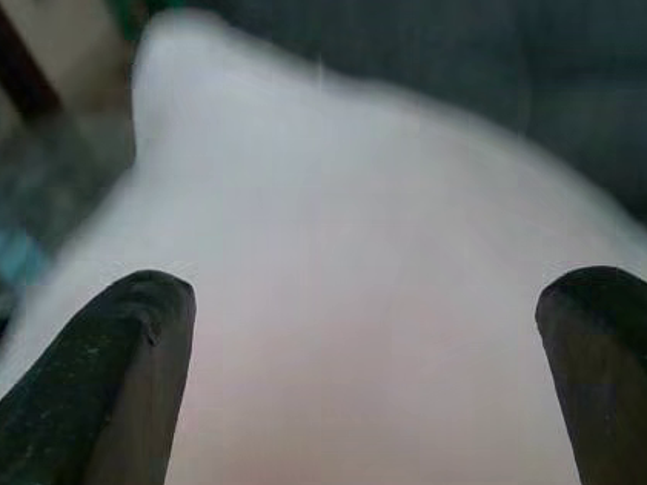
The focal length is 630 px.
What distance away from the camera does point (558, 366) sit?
9.7cm

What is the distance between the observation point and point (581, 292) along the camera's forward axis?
9.0 centimetres

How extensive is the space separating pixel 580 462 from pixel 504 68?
18.43 inches

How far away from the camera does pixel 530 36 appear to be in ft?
1.636

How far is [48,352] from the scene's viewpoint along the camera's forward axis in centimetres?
7.3

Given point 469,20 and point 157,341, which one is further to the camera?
point 469,20

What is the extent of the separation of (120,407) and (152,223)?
0.540ft

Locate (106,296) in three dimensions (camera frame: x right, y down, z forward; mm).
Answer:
(-30, 8, 87)

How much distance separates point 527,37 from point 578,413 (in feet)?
1.535

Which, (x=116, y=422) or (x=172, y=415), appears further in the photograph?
(x=172, y=415)

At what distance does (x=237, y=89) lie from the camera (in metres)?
0.306

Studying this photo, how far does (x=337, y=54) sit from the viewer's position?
0.536 m

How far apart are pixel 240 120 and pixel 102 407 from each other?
0.231 meters

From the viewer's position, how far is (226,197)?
228mm

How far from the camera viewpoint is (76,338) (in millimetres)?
73

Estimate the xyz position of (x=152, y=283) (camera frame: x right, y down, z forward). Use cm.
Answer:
(-2.5, 0.6, 9.2)

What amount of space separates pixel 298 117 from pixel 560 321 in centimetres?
20.4

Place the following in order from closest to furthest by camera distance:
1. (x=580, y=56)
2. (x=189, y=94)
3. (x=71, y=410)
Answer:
(x=71, y=410) < (x=189, y=94) < (x=580, y=56)

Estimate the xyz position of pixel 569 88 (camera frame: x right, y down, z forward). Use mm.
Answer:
(199, -125, 506)

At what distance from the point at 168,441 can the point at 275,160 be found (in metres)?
0.171

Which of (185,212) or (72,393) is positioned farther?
(185,212)

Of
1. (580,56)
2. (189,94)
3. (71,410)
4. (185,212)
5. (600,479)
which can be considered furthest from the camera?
(580,56)

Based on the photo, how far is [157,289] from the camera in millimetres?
89
